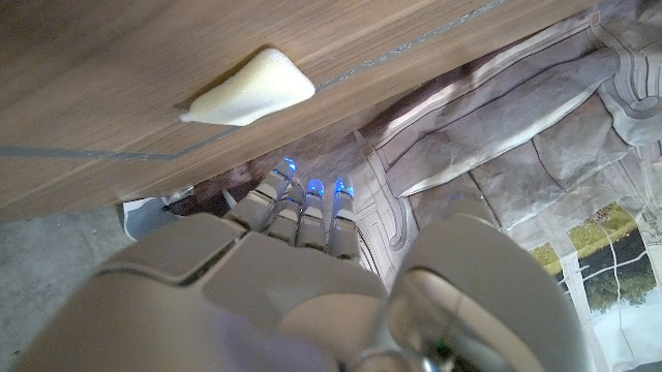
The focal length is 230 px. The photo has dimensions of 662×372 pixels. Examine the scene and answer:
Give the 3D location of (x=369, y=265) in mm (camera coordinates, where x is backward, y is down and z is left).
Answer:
(-558, 160, -84)

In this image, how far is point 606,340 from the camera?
0.572m

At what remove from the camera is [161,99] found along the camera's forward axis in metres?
0.183

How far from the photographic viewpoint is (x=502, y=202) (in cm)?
52.9

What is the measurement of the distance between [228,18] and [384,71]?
0.841 feet

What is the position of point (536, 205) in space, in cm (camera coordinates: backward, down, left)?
(-52.3, 2.4, -45.7)

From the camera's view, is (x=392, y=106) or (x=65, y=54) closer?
(x=65, y=54)

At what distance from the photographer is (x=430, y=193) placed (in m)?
0.579

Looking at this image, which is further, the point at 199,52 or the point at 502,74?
the point at 502,74

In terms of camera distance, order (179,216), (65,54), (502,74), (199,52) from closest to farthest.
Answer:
(65,54), (199,52), (502,74), (179,216)

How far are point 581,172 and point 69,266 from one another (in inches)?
40.82

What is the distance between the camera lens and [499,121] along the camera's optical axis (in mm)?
554

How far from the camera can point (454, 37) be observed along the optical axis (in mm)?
328

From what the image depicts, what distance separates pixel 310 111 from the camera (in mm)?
375

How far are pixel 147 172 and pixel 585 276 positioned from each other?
2.931 ft

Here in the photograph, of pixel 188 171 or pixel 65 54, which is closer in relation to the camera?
pixel 65 54

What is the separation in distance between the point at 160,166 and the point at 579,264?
0.845 m

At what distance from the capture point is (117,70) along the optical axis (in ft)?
0.453

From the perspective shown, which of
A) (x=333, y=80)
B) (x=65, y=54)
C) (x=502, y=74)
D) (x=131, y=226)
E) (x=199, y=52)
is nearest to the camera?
(x=65, y=54)

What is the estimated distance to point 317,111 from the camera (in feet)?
1.275

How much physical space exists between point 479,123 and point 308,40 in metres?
0.534

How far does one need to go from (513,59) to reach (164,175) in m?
0.762

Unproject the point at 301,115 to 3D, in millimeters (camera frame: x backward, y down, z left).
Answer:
(-375, -119, 55)
